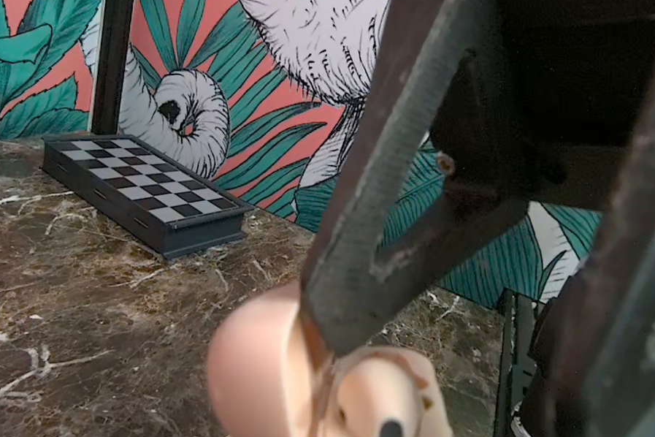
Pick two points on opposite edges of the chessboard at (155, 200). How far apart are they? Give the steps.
Real size ≈ 25.9 cm
Endpoints: (50, 138), (226, 242)
Size in the image = sqrt((226 - 50)^2 + (242 - 138)^2) = 204 px
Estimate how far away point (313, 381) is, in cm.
8.4
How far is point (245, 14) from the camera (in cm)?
76.4
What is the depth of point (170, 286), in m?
0.493
